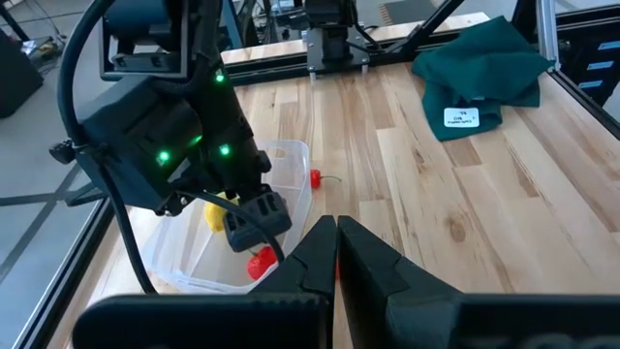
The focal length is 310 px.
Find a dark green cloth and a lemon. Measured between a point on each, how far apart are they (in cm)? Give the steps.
Dark green cloth: at (485, 67), depth ≈ 50.0 cm
Lemon: at (214, 217), depth ≈ 40.5 cm
Gap across the image ≈ 46.5 cm
Depth gap = 50.0 - 40.5 = 9.5 cm
Total distance = √(gap across the image² + depth gap²) = √(46.5² + 9.5²) = 47.5 cm
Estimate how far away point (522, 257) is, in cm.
33.9
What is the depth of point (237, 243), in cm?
29.4
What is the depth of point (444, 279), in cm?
33.6
